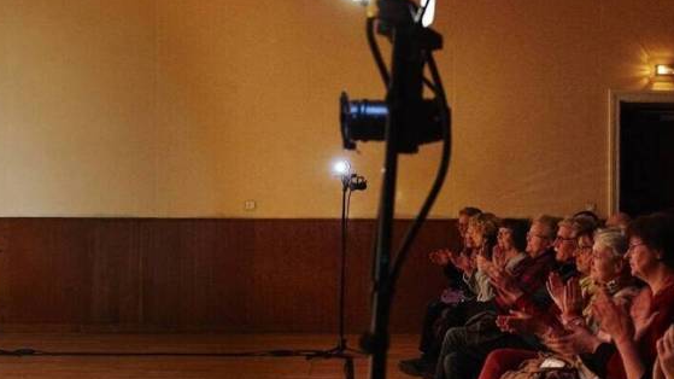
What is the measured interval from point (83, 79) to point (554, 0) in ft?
13.5

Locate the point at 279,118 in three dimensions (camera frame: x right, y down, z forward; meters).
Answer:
(-0.50, -0.61, 8.58)

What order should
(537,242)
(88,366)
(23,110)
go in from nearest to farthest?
1. (537,242)
2. (88,366)
3. (23,110)

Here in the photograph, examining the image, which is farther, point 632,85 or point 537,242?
point 632,85

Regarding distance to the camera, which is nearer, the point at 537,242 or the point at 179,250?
the point at 537,242

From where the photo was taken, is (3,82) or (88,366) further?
(3,82)

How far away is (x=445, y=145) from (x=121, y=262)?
24.4 ft

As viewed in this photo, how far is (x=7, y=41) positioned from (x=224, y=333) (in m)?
3.14

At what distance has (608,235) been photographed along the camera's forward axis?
3.52 m

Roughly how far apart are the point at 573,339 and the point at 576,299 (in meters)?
0.39

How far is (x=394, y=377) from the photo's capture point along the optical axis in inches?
245

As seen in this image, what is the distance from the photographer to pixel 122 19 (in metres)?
8.53

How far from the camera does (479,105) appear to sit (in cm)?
863

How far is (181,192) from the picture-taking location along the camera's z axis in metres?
8.56

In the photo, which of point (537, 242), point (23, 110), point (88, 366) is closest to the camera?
point (537, 242)

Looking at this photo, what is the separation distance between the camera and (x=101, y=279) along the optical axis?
337 inches

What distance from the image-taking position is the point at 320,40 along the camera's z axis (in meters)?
8.62

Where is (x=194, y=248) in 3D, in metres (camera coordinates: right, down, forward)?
(-1.25, 0.51, 8.58)

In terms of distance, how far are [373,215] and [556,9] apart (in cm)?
238

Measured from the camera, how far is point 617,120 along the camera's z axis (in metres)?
8.64

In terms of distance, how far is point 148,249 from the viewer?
8.56 metres

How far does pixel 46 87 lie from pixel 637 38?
16.7 feet

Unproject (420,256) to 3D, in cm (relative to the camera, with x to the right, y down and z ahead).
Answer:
(72, 58, 858)
